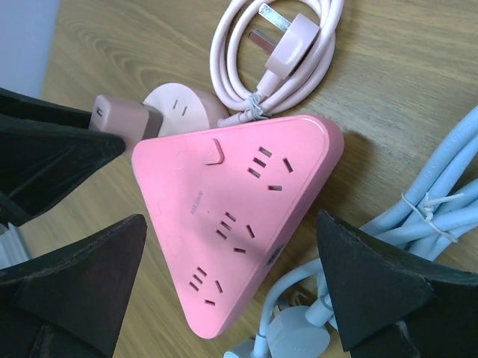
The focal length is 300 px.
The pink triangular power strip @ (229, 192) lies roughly 2.0 cm from the fingertips.
